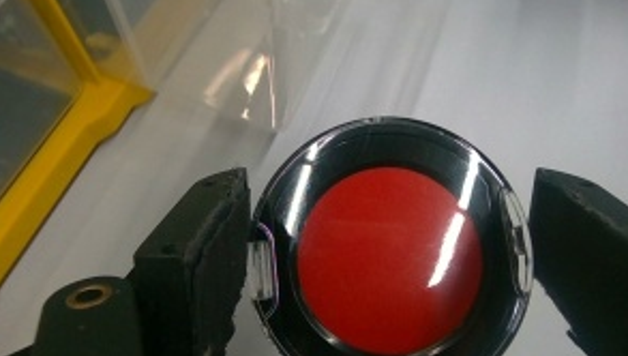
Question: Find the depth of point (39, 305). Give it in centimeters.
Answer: 20.4

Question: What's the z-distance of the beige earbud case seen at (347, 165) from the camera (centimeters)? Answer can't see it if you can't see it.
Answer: can't see it

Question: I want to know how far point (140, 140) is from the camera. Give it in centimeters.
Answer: 24.1

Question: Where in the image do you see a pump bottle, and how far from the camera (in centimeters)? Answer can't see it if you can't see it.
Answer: can't see it

